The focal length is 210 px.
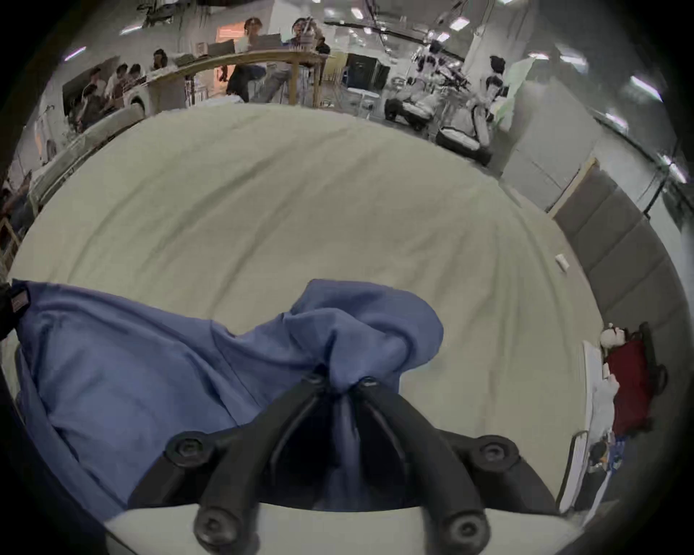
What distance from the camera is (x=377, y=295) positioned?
128 mm

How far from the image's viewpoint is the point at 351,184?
0.883 ft

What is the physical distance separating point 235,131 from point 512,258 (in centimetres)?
59.6

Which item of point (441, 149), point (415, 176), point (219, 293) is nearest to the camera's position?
point (219, 293)

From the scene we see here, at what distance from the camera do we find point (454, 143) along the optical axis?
1807mm

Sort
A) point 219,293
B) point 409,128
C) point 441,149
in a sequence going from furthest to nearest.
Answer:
point 409,128, point 441,149, point 219,293

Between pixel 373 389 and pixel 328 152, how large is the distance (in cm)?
36.3

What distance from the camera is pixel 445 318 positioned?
0.181 m

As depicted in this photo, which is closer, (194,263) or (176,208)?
(194,263)

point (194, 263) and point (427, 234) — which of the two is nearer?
point (194, 263)

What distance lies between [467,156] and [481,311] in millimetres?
2497

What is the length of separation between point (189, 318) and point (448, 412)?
222mm

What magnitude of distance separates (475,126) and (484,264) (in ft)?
8.598

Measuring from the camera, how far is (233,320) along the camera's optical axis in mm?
140

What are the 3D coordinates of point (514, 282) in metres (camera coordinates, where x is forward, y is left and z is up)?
(0.240, -0.247, -0.006)

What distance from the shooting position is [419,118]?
228.5 cm

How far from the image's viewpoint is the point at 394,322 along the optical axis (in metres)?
0.116

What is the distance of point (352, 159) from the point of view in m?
0.318

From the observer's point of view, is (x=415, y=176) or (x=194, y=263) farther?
(x=415, y=176)

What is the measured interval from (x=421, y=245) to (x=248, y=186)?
226mm

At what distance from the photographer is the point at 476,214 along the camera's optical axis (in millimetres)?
315

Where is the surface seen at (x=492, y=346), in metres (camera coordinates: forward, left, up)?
(0.174, -0.152, -0.072)

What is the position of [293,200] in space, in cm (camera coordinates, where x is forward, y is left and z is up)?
(22.6, 6.3, 9.1)
